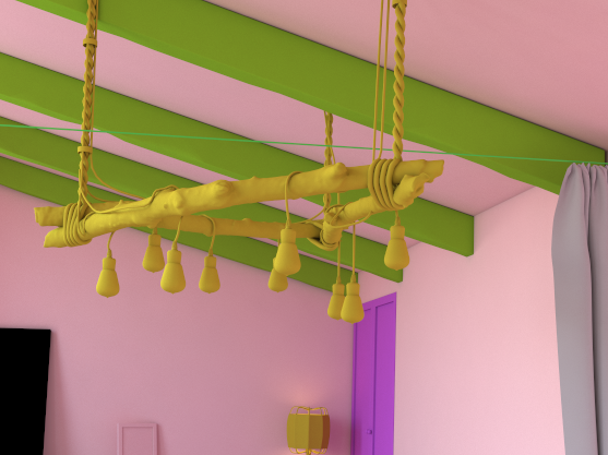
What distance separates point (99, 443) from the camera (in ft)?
32.2

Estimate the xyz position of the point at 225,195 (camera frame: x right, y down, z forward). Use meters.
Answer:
(-0.30, -0.12, 3.77)

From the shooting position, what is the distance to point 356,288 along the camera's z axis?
13.7ft

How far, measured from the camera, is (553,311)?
5558 millimetres

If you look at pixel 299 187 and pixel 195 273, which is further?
pixel 195 273

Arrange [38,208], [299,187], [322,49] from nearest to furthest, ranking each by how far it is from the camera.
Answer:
[299,187], [38,208], [322,49]

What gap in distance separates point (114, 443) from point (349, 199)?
4.46 m

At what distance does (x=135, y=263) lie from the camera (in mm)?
10172

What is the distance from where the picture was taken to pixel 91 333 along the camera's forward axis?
997cm

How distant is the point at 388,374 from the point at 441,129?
4.57 m

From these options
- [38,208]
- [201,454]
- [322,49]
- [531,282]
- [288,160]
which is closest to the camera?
[38,208]

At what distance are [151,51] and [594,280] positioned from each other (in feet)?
9.22

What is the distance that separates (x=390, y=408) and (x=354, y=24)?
5.13 metres

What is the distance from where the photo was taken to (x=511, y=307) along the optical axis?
6.19 metres

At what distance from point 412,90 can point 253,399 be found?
5.92 meters

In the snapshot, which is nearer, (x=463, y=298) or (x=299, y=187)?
(x=299, y=187)

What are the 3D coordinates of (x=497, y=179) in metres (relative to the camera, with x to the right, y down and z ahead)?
(1.21, -0.30, 6.05)

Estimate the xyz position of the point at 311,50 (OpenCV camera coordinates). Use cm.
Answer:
(4, -86, 484)

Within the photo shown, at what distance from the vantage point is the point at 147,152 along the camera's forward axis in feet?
26.3

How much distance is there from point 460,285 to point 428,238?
528 mm

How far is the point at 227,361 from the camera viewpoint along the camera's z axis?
33.4 feet

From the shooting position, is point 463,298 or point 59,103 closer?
point 59,103

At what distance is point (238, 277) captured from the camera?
33.9ft
